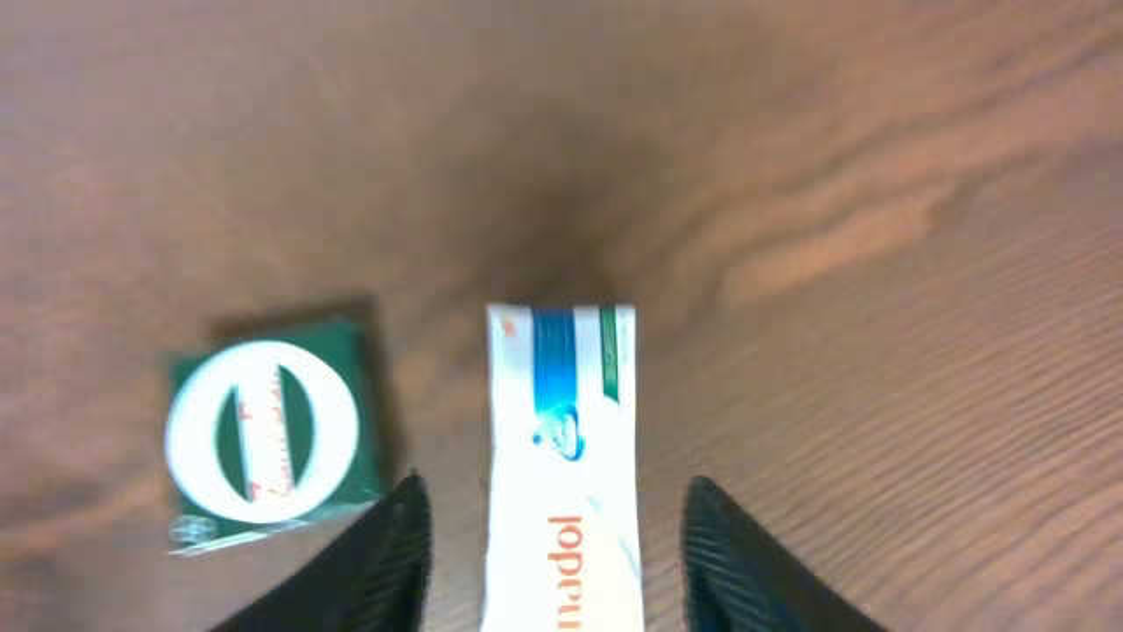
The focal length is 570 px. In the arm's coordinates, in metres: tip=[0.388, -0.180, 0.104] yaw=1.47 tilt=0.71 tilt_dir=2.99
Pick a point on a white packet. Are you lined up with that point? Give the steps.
White packet: at (564, 538)
Where the gripper would land, going straight down: (544, 502)
Offset right in the picture ≈ 0.006 m
Offset up in the picture ≈ -0.010 m
Picture right, in the arm's axes = (cos(yaw), sin(yaw)) = (cos(1.47), sin(1.47)) = (0.101, 0.995)
Picture up, in the arm's axes = (-sin(yaw), cos(yaw)) = (-0.995, 0.101)
Move = offset right · picture right + offset up · picture up = 0.006 · (0.101, 0.995) + (-0.010) · (-0.995, 0.101) = (0.011, 0.005) m
Goal = tip + move = (0.388, -0.180) + (0.011, 0.005) = (0.399, -0.175) m
Length of the move = √(0.011² + 0.005²) = 0.012 m
Lined up (within 0.02 m)? 0.012 < 0.02, so yes
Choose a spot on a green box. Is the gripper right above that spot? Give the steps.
Green box: at (271, 446)
Where the gripper would land, going straight down: (544, 502)
Offset right in the picture ≈ -0.087 m
Offset up in the picture ≈ 0.016 m
Picture right, in the arm's axes = (cos(yaw), sin(yaw)) = (cos(1.47), sin(1.47)) = (0.101, 0.995)
Picture up, in the arm's axes = (-sin(yaw), cos(yaw)) = (-0.995, 0.101)
Move = offset right · picture right + offset up · picture up = -0.087 · (0.101, 0.995) + 0.016 · (-0.995, 0.101) = (-0.025, -0.085) m
Goal = tip + move = (0.388, -0.180) + (-0.025, -0.085) = (0.363, -0.265) m
Length of the move = √((-0.025)² + (-0.085)²) = 0.089 m
Lined up (within 0.02 m)? 0.089 ≥ 0.02, so no
